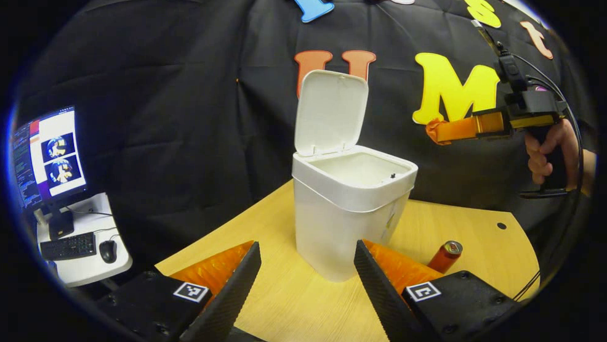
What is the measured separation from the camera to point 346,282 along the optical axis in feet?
1.162

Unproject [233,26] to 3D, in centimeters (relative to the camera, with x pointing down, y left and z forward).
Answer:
(-70.9, 31.9, 59.5)

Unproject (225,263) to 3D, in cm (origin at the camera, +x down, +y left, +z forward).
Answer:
(6.7, 5.1, 10.7)

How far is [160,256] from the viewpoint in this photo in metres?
0.700

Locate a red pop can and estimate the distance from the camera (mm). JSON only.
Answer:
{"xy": [446, 256], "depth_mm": 299}

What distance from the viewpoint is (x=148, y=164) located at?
0.599m

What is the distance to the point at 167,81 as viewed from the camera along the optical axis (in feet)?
1.752

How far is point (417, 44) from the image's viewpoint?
0.464m

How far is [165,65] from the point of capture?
49.3cm

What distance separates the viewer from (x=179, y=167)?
2.282 feet

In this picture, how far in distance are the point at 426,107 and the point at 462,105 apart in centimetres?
13.9

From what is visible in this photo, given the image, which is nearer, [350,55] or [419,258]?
[419,258]

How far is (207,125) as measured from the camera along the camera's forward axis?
2.378 feet

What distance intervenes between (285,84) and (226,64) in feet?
0.933

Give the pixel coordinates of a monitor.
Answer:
(45, 153)

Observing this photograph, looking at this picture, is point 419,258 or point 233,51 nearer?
point 419,258

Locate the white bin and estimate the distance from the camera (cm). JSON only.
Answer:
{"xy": [345, 209], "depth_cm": 26.7}

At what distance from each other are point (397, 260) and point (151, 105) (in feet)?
2.714

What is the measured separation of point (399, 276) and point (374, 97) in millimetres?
655

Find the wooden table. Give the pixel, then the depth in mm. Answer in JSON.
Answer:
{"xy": [289, 307], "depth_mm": 292}

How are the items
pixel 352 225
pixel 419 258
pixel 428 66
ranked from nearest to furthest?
pixel 352 225
pixel 419 258
pixel 428 66
